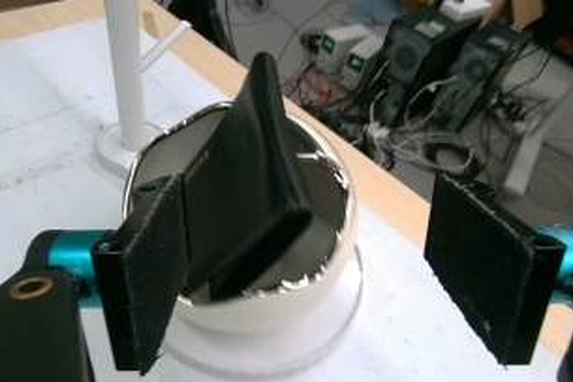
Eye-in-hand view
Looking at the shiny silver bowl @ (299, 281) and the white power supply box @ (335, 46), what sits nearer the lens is the shiny silver bowl.
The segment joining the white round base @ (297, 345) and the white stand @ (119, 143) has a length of 21.8 cm.
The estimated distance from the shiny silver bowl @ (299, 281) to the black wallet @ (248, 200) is 4.7 cm.
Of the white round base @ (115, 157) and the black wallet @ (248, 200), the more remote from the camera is the white round base.
